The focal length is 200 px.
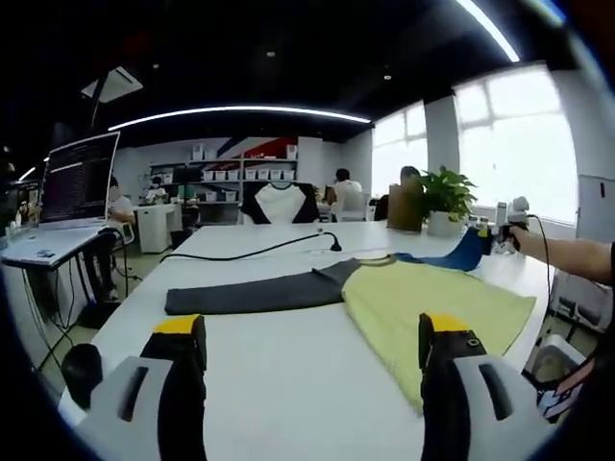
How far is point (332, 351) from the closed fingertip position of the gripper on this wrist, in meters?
0.132

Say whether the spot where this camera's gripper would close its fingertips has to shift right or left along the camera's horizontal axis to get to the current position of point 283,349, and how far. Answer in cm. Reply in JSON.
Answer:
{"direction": "left", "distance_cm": 3.4}

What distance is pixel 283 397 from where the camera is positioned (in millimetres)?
139

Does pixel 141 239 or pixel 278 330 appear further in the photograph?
pixel 141 239

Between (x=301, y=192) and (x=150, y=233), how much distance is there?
9.198ft

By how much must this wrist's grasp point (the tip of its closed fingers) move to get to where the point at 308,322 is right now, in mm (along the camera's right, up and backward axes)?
(-5, -87, -146)

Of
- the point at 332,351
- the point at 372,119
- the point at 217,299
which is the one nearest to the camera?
the point at 332,351

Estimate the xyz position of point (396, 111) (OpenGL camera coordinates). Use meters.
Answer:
(1.628, 2.288, -3.290)

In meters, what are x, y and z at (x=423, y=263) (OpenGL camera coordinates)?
(0.306, -0.101, -0.503)

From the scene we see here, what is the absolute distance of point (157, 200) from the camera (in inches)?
129.42

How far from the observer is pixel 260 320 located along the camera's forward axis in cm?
26.8

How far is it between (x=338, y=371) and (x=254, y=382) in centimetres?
9.0

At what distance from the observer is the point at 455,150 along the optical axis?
2153mm

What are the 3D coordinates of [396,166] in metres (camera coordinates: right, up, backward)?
(1.608, 1.190, -3.600)

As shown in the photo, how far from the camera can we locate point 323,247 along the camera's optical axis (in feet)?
2.223

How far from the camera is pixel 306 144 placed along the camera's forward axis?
522.3 centimetres

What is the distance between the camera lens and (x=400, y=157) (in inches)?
136.37

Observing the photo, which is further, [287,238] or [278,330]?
[287,238]

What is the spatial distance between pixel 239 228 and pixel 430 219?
1003 mm

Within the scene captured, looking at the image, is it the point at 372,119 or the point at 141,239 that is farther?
the point at 372,119

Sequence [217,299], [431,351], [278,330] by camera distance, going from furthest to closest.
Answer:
[217,299] → [278,330] → [431,351]

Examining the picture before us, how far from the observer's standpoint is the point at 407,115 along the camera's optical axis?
10.055ft

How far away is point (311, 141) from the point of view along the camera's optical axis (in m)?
5.259

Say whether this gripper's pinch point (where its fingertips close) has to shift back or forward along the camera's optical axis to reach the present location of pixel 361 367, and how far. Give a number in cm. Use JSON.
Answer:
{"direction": "forward", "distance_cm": 5.6}

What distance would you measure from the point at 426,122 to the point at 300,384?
11.794 ft

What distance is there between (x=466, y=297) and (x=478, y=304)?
0.036 metres

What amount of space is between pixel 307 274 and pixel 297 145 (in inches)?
207.57
